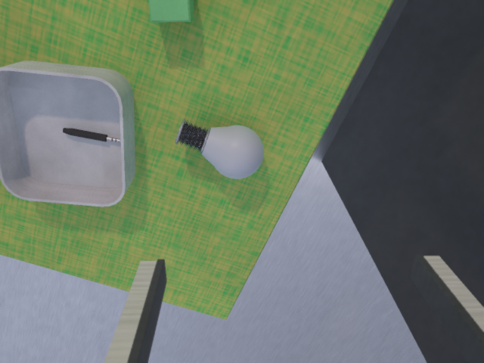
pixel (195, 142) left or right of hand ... Left
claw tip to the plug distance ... 11.5 in
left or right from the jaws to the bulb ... Left
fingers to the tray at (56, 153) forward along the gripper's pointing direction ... 10.0 in
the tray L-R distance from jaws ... 7.6 in to the left
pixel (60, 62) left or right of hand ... Left
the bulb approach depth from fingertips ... 8.2 in
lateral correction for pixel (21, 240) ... Left
